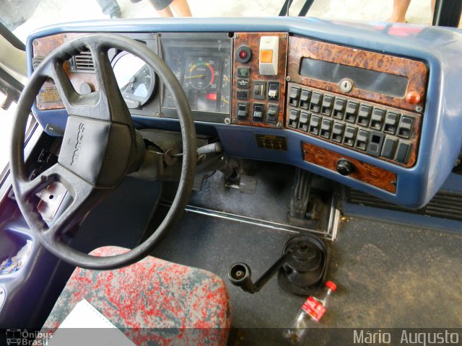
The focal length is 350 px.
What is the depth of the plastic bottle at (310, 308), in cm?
144.4
